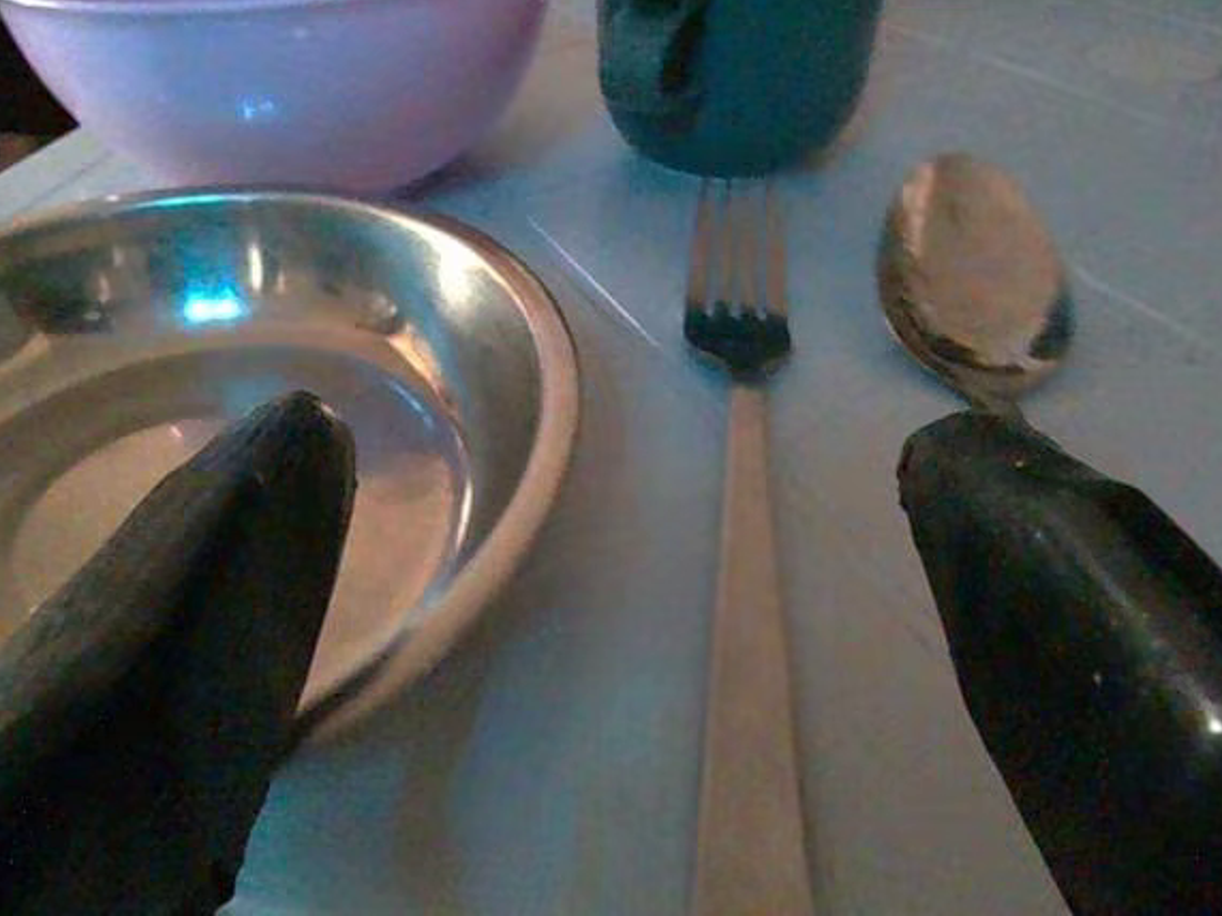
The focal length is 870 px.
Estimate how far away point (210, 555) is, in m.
0.066
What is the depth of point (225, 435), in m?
0.083
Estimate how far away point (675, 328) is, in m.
0.183
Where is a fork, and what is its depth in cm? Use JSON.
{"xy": [754, 861], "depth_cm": 9.7}
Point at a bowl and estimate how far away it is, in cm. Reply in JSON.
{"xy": [339, 39], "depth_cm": 17.2}
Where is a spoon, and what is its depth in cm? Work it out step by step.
Location: (972, 275)
Opposite edges: (891, 208), (1064, 352)
Apparent size = sqrt((1064 - 891)**2 + (352 - 208)**2) = 225 px
Physical size ~ 4.6 cm
Depth = focal length * physical size / apparent size = 870 * 4.6 / 225 = 17.8 cm
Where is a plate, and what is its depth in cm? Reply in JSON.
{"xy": [63, 354], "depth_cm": 16.9}
